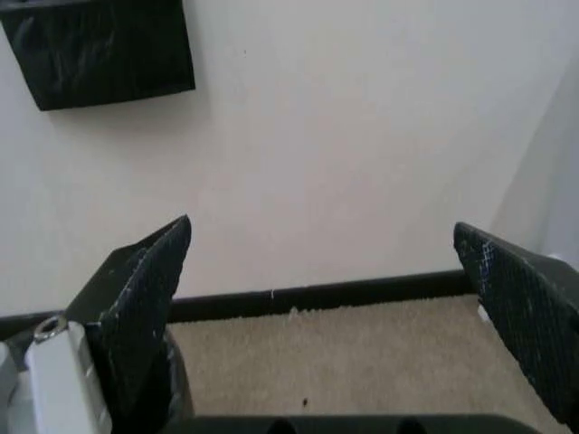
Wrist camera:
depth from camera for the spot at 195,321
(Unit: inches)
Approximately 28.2 in.

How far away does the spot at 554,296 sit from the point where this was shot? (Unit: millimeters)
Approximately 72 mm.

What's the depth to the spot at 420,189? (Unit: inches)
Approximately 23.0 in.

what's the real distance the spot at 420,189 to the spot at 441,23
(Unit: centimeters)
Approximately 22.6 cm.

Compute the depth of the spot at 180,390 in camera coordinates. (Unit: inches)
Approximately 10.0 in.

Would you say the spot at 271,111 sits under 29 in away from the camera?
Yes.

